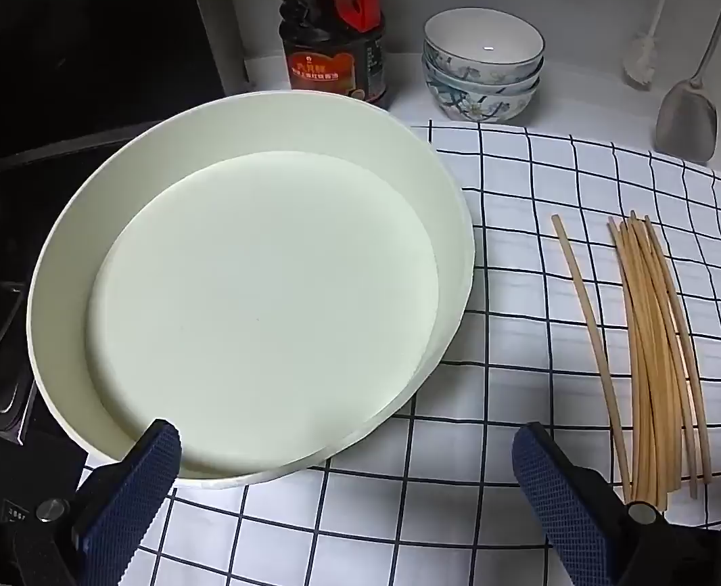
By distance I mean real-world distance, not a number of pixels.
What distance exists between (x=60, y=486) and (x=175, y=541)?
0.343 ft

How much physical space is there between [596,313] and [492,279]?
88 millimetres

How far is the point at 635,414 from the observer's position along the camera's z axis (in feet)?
0.781

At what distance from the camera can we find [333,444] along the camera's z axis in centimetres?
16.6

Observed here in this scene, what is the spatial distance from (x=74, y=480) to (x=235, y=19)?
0.483m

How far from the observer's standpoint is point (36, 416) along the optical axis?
0.248 m

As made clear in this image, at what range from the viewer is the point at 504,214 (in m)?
0.331

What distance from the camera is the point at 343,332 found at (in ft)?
0.843

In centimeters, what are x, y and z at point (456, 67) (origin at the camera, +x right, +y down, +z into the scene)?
(8.5, -19.9, 32.2)

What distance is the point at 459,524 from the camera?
213 millimetres

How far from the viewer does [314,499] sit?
22.4cm

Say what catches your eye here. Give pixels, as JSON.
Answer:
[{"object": "white basin", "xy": [449, 275]}]

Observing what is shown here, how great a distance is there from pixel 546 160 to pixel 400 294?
0.684 feet

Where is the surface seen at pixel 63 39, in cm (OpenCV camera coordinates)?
(-32.5, -28.8, 30.9)

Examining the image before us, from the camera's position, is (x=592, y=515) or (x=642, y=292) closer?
(x=592, y=515)

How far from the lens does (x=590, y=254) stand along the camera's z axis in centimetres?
31.0

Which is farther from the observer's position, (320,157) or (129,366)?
(320,157)

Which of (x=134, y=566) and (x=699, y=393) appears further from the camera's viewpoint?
(x=699, y=393)
